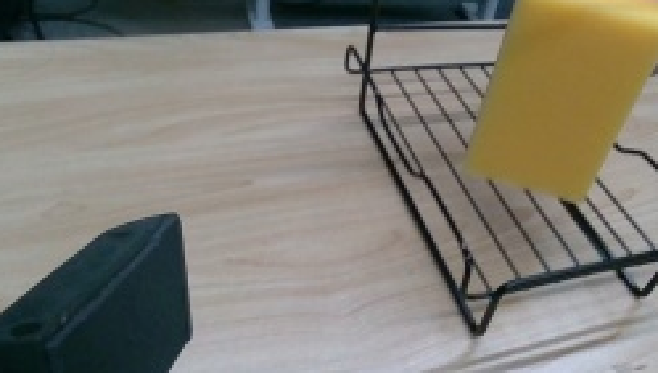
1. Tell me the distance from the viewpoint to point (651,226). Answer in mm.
355 millimetres
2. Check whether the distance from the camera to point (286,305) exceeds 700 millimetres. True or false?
False
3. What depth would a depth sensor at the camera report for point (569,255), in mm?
329 millimetres
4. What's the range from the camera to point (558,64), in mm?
264 millimetres
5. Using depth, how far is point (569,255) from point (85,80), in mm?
338 millimetres
